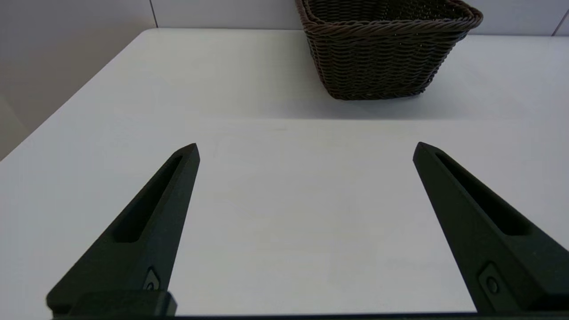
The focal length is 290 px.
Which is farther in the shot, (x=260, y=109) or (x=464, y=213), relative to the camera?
(x=260, y=109)

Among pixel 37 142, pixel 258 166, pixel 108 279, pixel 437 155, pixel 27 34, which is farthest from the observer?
pixel 27 34

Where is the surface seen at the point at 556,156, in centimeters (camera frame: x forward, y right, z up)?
(30.8, 29.1, 0.9)

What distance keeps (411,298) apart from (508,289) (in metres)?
0.143

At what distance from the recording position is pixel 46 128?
0.329 m

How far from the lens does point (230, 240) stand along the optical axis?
226mm

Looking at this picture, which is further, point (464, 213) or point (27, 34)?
point (27, 34)

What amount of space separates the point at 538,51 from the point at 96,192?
2.393ft

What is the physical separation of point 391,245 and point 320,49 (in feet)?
0.738

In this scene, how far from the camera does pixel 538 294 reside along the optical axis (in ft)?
0.202

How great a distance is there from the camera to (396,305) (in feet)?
0.627

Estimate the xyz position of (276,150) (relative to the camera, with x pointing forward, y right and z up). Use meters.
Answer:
(0.307, -0.013, 0.015)

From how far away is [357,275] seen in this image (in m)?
0.206

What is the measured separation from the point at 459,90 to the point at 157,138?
41.2 centimetres

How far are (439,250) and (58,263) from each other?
288 millimetres

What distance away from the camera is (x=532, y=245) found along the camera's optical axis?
70mm

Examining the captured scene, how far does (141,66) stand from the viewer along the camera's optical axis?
44.9 centimetres

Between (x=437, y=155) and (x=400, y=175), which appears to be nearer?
(x=437, y=155)

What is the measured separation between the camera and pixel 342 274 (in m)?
0.207

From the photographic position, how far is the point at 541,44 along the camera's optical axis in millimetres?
553

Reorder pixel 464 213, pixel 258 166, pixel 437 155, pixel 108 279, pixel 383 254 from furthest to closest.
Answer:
pixel 258 166
pixel 383 254
pixel 437 155
pixel 464 213
pixel 108 279

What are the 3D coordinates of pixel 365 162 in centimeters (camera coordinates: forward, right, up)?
(29.5, 7.9, 0.1)

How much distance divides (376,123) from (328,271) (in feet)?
0.667
